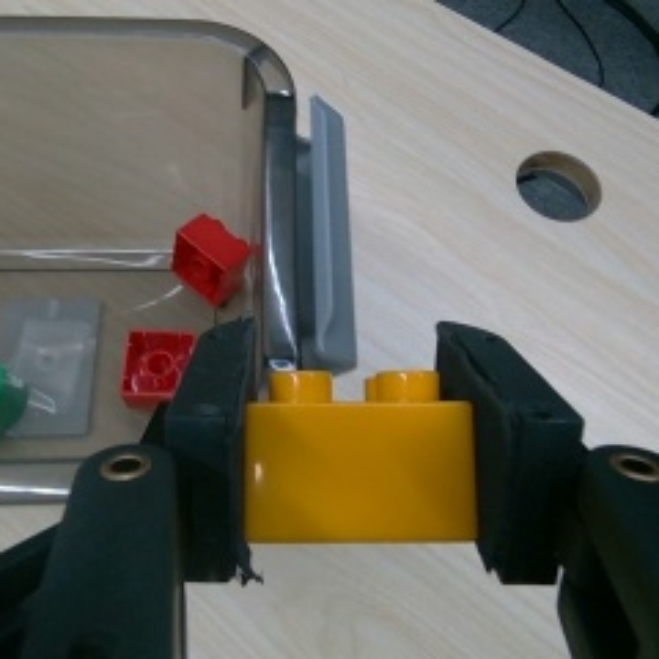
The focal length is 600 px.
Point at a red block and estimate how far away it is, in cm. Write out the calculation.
Position in the image: (210, 256)
Edge pixels: (176, 232), (241, 283)
Apparent span = sqrt((241 - 176)^2 + (283 - 232)^2) = 83 px
Real span: about 4.0 cm
Distance from the camera = focal length * real span / apparent span = 600 * 4.0 / 83 = 28.9 cm
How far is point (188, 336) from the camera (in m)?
0.283
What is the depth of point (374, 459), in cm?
8.6
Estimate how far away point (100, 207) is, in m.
0.297
